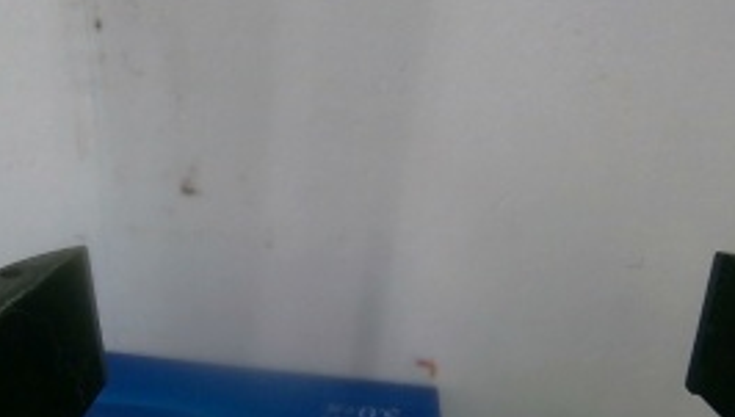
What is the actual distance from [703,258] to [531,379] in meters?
0.090

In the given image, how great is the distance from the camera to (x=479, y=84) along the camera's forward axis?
0.809 ft

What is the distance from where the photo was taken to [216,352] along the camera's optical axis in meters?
0.281

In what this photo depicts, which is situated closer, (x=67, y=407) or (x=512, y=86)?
(x=67, y=407)

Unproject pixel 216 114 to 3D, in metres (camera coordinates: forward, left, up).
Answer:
(0.253, 0.064, 0.039)

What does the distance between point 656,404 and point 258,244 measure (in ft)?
0.654

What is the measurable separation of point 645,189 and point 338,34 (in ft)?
0.463

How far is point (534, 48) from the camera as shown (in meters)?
0.243

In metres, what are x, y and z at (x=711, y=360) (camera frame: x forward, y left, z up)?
(0.093, -0.053, -0.023)

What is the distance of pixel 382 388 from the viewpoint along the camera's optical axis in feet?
0.907

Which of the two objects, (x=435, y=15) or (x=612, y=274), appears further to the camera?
(x=612, y=274)

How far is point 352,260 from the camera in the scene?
26.7 centimetres

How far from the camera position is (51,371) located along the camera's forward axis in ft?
0.257

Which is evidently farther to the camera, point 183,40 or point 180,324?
point 180,324

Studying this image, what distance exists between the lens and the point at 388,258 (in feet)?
0.874

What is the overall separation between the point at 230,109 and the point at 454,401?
6.68 inches

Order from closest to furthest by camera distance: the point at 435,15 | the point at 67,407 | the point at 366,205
1. the point at 67,407
2. the point at 435,15
3. the point at 366,205

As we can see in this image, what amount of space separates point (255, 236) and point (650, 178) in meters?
0.169

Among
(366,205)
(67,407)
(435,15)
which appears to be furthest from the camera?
(366,205)

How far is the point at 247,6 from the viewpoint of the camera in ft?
0.793

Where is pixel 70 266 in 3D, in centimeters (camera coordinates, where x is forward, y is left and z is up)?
(8.3, 4.3, -0.8)

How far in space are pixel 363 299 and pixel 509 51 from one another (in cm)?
12.1

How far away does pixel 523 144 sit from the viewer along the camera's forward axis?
0.828 ft
